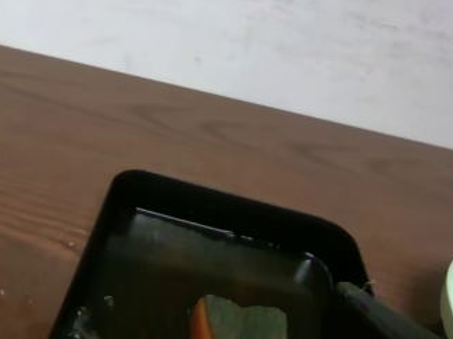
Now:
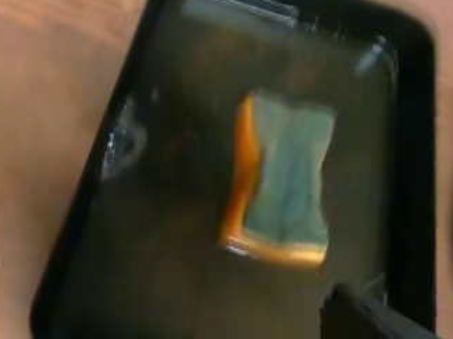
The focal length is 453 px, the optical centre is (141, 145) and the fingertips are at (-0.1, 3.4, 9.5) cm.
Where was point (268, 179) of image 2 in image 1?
out of view
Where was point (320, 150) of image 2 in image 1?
out of view
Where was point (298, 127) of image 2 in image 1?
[253, 323]
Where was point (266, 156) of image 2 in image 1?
out of view
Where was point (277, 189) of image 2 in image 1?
out of view
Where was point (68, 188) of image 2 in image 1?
out of view
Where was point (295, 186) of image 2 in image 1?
out of view
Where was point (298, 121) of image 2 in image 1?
[252, 318]
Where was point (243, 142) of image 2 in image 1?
out of view
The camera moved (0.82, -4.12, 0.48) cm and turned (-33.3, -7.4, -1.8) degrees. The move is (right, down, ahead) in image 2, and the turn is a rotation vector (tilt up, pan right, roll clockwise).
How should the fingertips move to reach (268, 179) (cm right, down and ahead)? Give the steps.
Match in image 1: out of view, so can't triangulate
Depth ≈ 24.6 cm
Right of the camera = (x - centre x) * depth / focal length = (268 - 141) * 24.6 / 453 = 6.9 cm
Down from the camera = (y - centre y) * depth / focal length = (179 - 145) * 24.6 / 453 = 1.8 cm
From the fingertips = (right, down, depth) - fingertips = (6.9, 1.8, 24.6) - (-0.1, 3.4, 9.5) = (7.0, -1.6, 15.1) cm
Between the fingers? no
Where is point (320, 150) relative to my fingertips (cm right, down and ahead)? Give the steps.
Match in image 1: out of view, so can't triangulate
Depth ≈ 25.8 cm
Right of the camera = (x - centre x) * depth / focal length = (320 - 141) * 25.8 / 453 = 10.2 cm
Down from the camera = (y - centre y) * depth / focal length = (150 - 145) * 25.8 / 453 = 0.3 cm
From the fingertips = (right, down, depth) - fingertips = (10.2, 0.3, 25.8) - (-0.1, 3.4, 9.5) = (10.3, -3.1, 16.3) cm
Between the fingers? no
